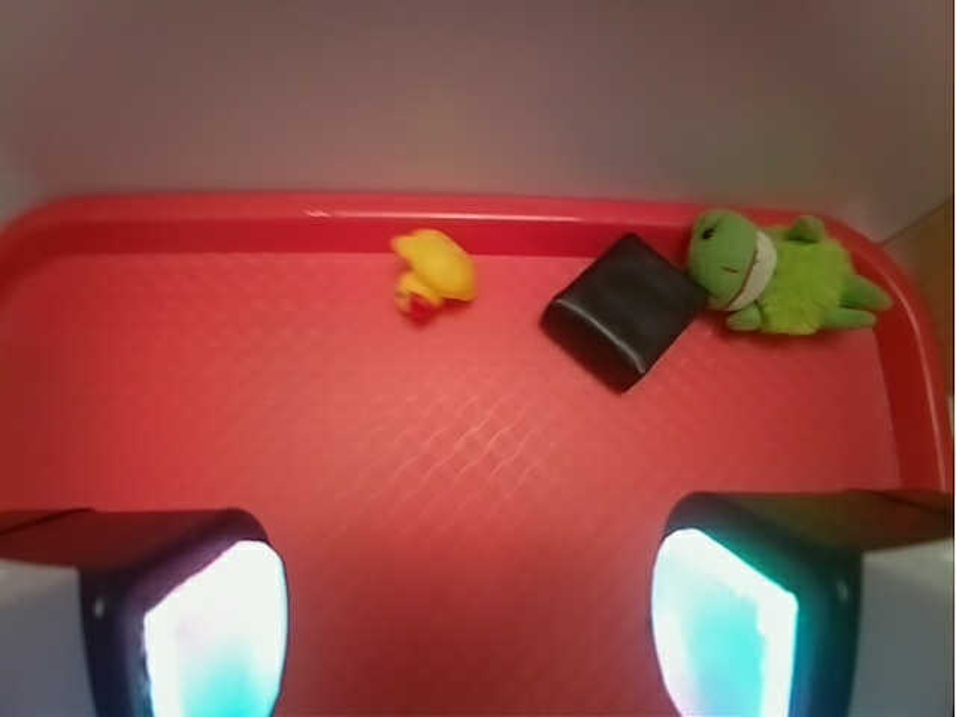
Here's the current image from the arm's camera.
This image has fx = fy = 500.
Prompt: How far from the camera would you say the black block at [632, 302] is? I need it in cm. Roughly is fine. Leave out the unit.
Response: 18

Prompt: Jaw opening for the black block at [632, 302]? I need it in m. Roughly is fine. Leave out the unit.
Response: 0.05

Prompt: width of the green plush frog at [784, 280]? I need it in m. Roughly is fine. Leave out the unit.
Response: 0.04

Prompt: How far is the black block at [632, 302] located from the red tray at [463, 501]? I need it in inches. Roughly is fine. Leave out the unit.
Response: 4

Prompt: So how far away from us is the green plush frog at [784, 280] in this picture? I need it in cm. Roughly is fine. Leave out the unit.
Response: 18

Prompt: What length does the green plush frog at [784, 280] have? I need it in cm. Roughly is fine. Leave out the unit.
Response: 7

